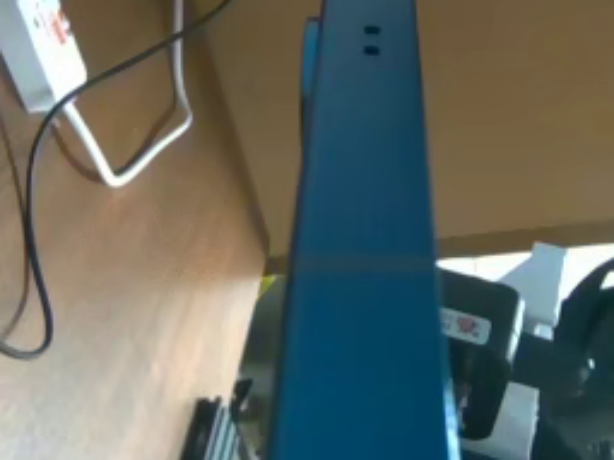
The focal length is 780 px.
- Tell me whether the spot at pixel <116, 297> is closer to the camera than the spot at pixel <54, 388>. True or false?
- False.
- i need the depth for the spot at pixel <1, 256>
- Approx. 49.5 cm.
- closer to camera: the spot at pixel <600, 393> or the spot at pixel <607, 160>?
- The spot at pixel <600, 393>.
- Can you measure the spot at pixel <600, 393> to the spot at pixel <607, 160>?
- Approx. 73.4 cm.
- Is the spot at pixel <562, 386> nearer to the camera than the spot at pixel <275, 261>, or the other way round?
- The spot at pixel <562, 386>.
